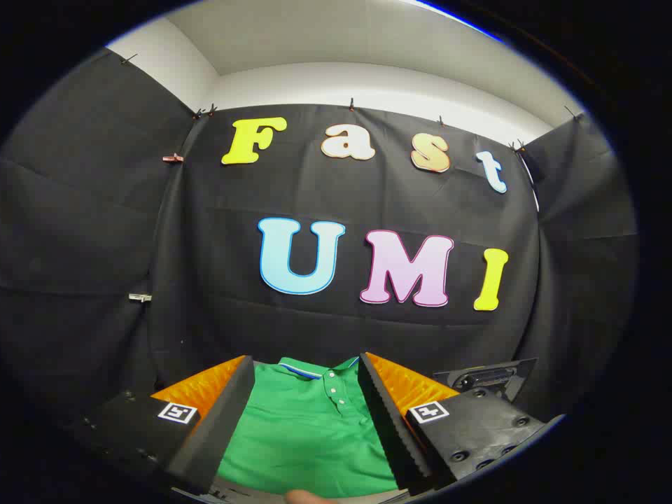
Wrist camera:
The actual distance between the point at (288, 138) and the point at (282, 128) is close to 99 millimetres.
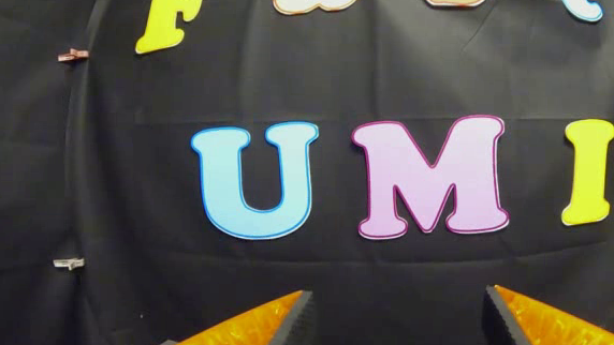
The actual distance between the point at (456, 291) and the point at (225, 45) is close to 982 millimetres.
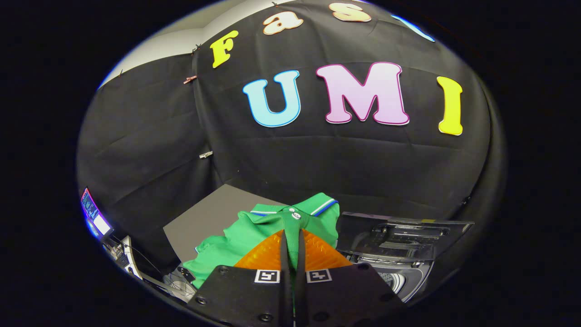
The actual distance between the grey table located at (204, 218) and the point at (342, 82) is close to 772 millimetres.
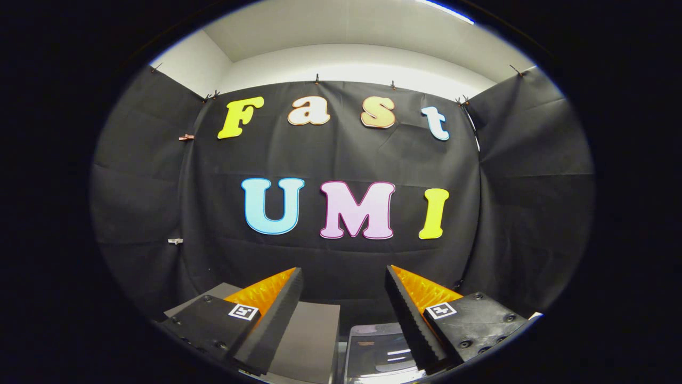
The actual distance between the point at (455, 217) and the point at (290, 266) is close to 971 millimetres.
